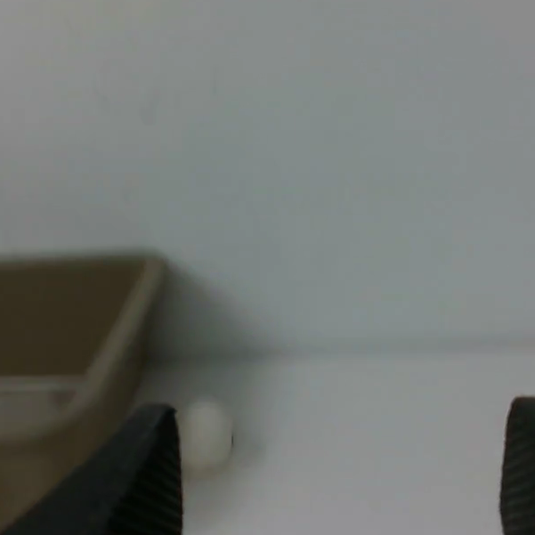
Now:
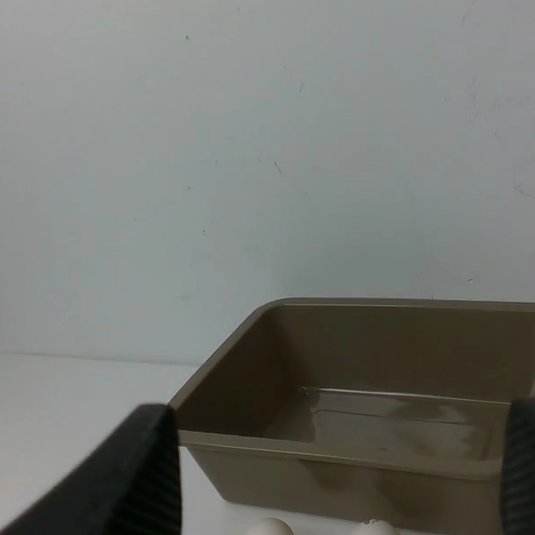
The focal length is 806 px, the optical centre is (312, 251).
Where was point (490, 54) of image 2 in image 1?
out of view
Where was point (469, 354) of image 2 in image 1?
[61, 322]
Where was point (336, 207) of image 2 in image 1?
out of view
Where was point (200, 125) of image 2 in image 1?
out of view
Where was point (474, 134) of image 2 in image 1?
[52, 51]
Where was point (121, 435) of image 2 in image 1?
on the gripper
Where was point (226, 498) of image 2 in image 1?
out of view
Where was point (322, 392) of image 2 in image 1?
out of view
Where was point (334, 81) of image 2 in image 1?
out of view
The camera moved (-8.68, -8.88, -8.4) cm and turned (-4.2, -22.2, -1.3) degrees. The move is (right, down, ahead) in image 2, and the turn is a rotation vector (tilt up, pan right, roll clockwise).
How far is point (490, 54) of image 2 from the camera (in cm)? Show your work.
In image 1: out of view, so can't triangulate
Estimated depth: about 63.3 cm
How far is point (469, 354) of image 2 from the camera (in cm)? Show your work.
In image 1: (61, 322)
Lens distortion: small
Corrected for the turn = (61, 322) rotated by (4.2, 22.2, 1.3) degrees = (381, 258)
Disparity in y = 258 - 354 = -96 px
Pixels from centre = 258 - 251 = 7 px
Depth = (focal length * move down - pixels from centre * move ahead) / disparity = (806 * (-8.88) - 7 * (-8.4)) / (-96) = (-7157.28 - (-58.8)) / (-96) = -7098.48 / (-96) = 73.9 cm
